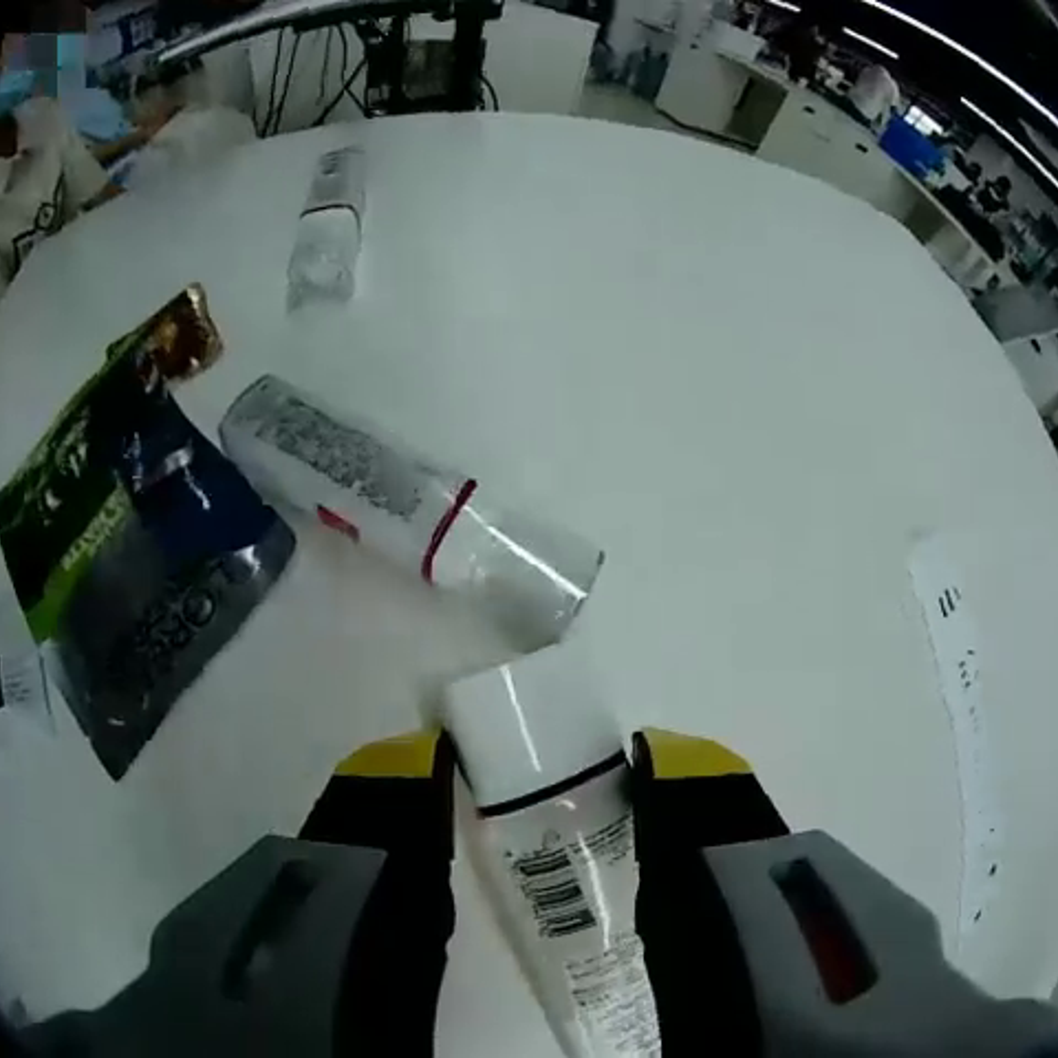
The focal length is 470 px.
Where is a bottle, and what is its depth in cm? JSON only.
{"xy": [402, 505], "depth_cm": 11.7}
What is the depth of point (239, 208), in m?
0.20
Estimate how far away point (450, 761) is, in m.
0.10
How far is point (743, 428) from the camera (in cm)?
19.0
